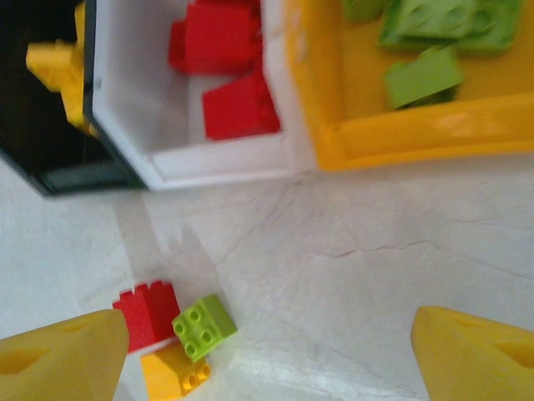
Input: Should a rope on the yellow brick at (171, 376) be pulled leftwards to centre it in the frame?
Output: No.
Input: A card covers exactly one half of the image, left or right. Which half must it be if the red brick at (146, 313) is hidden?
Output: Left.
